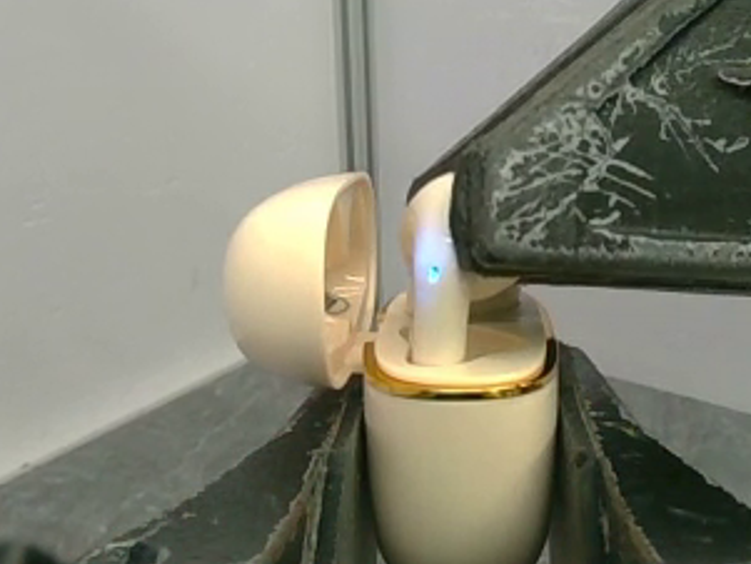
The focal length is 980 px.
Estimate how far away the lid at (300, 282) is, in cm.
11.1
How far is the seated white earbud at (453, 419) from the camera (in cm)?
11.2
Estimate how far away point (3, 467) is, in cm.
73.2
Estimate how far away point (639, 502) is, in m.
0.090
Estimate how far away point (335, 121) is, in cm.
100.2
